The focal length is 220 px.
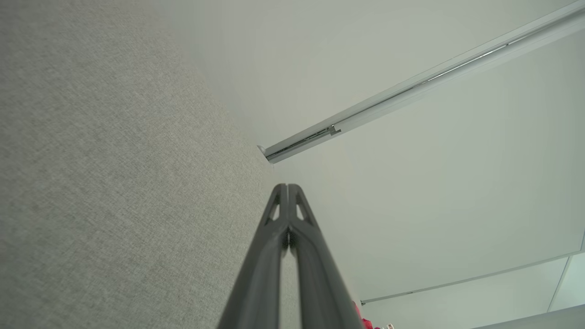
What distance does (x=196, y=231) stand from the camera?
21.4 cm

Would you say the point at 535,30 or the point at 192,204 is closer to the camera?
the point at 192,204

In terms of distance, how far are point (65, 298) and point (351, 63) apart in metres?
0.704

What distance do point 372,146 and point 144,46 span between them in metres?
0.673

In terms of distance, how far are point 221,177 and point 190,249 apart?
106 millimetres

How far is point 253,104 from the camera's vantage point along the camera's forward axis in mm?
712

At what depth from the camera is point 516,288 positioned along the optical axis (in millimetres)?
1065

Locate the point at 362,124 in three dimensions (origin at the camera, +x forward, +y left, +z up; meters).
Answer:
(0.719, -0.224, 0.162)

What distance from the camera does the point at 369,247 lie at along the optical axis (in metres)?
1.043

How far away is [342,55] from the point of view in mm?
622

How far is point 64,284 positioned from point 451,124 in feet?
2.917

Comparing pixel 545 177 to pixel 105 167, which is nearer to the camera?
pixel 105 167

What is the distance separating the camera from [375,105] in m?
0.695

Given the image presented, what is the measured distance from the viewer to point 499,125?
27.45 inches

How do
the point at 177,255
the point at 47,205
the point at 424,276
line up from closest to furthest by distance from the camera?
the point at 47,205
the point at 177,255
the point at 424,276

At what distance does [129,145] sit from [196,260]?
116 mm

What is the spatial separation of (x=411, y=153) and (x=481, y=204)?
1.334ft

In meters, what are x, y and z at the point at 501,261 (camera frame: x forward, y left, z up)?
(1.039, -1.004, -0.420)

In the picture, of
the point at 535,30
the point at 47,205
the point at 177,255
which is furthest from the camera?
the point at 535,30

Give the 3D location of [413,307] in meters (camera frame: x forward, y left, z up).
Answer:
(1.267, -0.696, -0.765)

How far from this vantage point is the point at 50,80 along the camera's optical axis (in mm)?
152

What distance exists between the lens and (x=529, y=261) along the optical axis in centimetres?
100.3
